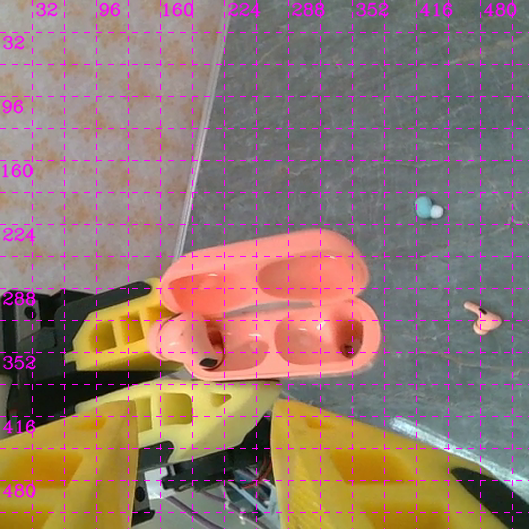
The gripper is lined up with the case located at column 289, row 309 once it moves 2.5 cm right and 0.1 cm up.
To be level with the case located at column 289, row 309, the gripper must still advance 4.1 cm.
